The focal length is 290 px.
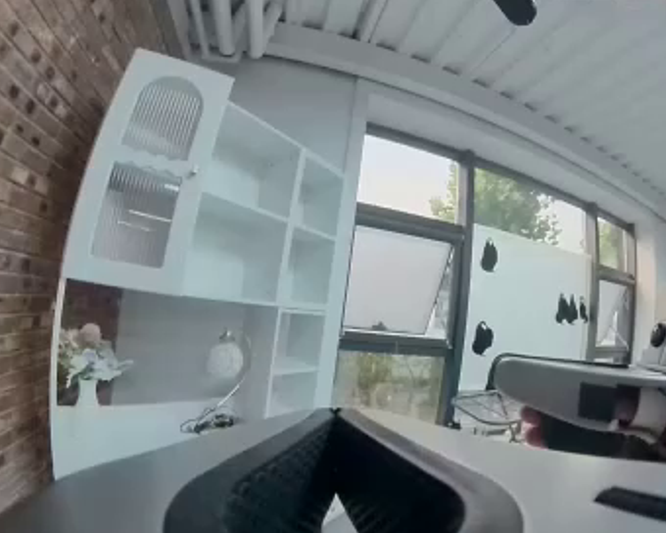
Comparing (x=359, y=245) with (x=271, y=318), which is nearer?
(x=271, y=318)

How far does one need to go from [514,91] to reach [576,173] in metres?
1.09

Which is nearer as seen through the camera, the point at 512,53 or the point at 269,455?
the point at 269,455

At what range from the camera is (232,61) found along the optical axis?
1.42 metres

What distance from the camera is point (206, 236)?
3.685ft

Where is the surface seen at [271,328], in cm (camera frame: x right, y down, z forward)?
(-23.7, 23.7, 110.8)

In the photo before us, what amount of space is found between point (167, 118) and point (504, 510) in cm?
98.3

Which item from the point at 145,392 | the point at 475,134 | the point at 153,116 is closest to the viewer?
the point at 153,116

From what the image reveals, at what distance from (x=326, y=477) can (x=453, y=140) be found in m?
2.50

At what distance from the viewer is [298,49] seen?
1545 millimetres

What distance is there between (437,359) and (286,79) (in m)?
2.22

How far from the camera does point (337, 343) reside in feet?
4.70

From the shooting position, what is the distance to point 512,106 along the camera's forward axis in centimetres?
188.2

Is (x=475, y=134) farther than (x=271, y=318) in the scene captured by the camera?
Yes

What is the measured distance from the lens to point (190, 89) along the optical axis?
0.77 m

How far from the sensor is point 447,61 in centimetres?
167.8

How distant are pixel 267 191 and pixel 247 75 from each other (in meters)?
0.92

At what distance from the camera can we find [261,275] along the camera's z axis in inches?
46.12

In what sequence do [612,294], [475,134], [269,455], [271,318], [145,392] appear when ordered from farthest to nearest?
[612,294], [475,134], [145,392], [271,318], [269,455]

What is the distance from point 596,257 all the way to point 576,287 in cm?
45.1

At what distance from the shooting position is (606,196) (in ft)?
7.82

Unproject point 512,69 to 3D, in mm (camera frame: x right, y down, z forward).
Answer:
(1221, -1353, 1593)

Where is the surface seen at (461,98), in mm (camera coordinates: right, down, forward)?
(886, -1166, 1774)
